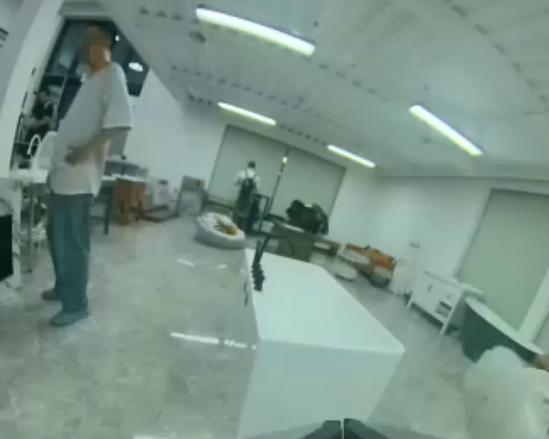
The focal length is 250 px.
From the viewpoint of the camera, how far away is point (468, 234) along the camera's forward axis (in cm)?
372.4

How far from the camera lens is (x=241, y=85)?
5090mm

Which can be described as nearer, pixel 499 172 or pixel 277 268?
pixel 277 268

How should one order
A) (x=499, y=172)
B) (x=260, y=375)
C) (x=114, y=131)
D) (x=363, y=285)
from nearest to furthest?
1. (x=260, y=375)
2. (x=114, y=131)
3. (x=499, y=172)
4. (x=363, y=285)

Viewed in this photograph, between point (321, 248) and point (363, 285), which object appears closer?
point (363, 285)

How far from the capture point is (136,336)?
4.973ft

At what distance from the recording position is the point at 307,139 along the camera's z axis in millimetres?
7176

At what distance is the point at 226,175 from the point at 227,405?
256.54 inches

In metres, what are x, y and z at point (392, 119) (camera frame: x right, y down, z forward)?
(1.823, -1.726, 3.979)

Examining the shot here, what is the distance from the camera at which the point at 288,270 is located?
6.373 ft

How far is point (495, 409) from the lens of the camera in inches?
4.61

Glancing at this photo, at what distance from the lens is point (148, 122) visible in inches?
264.91

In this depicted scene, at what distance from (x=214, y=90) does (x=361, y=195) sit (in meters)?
4.43

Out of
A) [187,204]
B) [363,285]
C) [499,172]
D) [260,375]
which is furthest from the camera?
[187,204]

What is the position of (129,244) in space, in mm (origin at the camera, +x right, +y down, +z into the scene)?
(-1933, 254, 3358)

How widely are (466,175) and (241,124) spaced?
5.56 metres

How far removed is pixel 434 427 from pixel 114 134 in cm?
262.8

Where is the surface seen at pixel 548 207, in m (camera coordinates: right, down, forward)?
(3.783, -0.482, 2.479)

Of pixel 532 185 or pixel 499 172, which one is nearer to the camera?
pixel 532 185

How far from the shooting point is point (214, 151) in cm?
708.4

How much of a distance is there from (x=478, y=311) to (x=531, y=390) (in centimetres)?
337.8

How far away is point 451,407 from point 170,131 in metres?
7.80

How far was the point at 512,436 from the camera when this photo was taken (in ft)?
0.31
